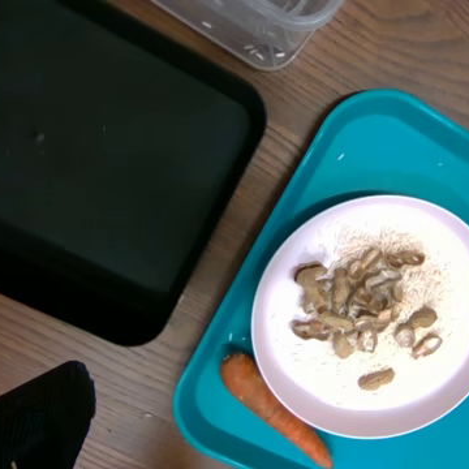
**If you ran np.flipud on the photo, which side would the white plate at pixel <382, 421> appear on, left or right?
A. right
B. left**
A. right

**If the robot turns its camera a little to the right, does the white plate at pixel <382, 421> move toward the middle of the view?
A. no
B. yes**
B. yes

